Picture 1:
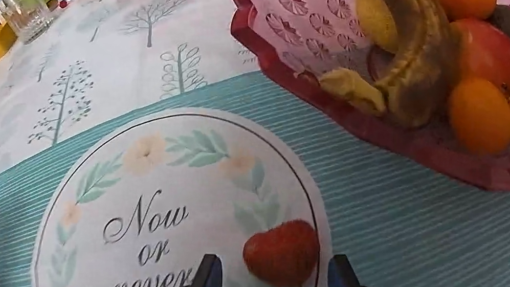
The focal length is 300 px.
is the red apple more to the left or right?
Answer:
right
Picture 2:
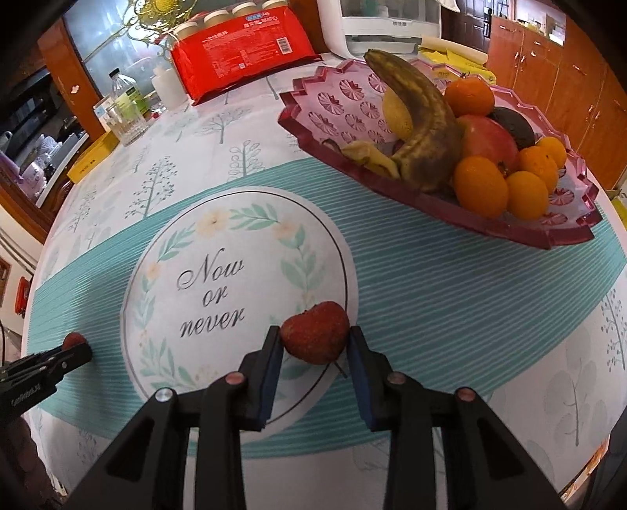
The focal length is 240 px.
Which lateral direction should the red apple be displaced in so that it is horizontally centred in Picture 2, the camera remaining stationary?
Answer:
left
